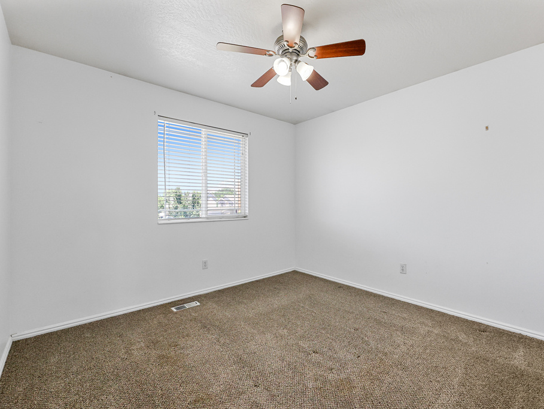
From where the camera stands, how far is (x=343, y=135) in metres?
3.77

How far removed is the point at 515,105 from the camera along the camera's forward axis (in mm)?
2281

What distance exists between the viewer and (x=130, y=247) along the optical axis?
292cm

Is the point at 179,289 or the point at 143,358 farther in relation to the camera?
the point at 179,289

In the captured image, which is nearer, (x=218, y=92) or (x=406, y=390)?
(x=406, y=390)

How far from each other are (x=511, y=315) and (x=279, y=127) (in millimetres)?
3605

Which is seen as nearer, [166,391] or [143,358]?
[166,391]

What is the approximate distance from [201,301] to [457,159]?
3187 mm

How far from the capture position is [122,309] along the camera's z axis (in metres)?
2.84

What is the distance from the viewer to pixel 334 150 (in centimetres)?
389

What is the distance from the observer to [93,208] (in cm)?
270

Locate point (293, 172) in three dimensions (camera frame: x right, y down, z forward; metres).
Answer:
(0.37, -0.54, 4.50)

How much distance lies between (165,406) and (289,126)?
389cm

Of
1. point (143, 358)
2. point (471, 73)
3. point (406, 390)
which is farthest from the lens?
point (471, 73)

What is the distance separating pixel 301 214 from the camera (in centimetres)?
442

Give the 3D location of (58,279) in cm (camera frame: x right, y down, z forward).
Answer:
(-192, 68, 251)

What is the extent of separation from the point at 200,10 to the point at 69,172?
1858 mm

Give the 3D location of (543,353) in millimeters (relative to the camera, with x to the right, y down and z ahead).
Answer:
(2066, 1130, 1942)

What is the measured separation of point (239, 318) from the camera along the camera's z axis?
2.69 m

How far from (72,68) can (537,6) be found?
12.3 feet

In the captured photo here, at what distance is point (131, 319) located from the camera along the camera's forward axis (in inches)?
106

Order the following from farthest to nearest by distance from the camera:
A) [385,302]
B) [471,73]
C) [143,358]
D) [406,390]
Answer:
[385,302]
[471,73]
[143,358]
[406,390]

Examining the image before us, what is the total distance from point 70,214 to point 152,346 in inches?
56.4
